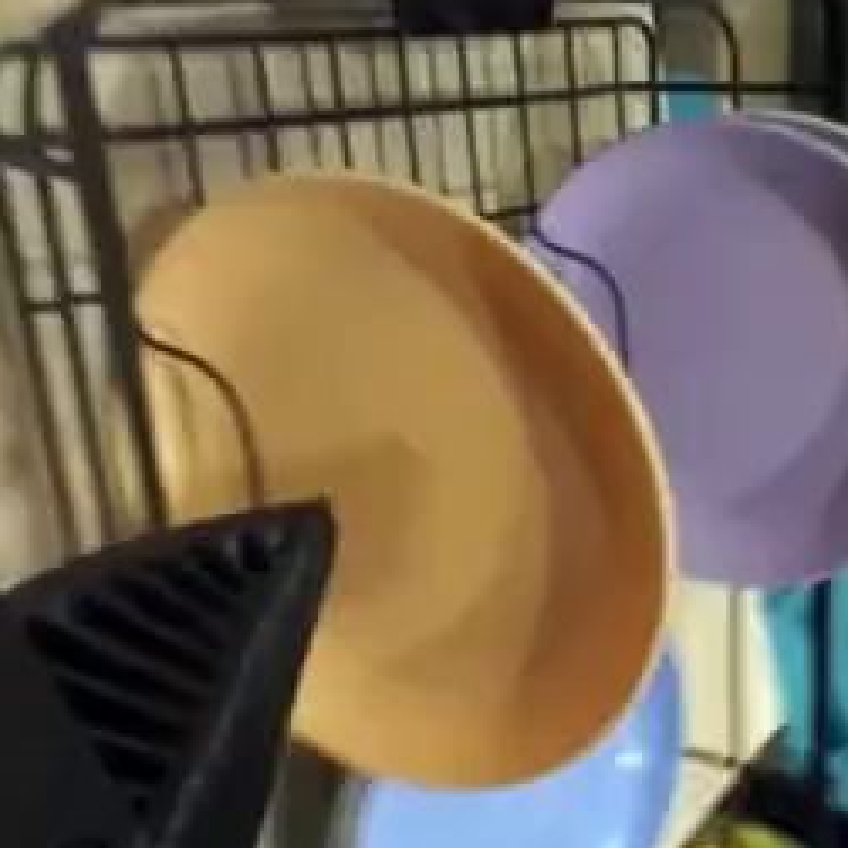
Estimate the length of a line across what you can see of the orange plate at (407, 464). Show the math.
Actual span ~ 16.9 cm
Opposite edges: (249, 184), (573, 754)
Apparent span = sqrt((573 - 249)**2 + (754 - 184)**2) = 656 px
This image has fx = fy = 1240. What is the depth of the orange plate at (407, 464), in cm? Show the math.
Depth = focal length * actual span / apparent span = 1240 * 16.9 / 656 = 31.9 cm
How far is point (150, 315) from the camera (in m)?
0.33
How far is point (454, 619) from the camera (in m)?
0.35
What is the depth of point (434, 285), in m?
0.32
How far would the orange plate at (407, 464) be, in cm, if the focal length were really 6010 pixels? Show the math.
Depth = focal length * actual span / apparent span = 6010 * 16.9 / 656 = 154.8 cm
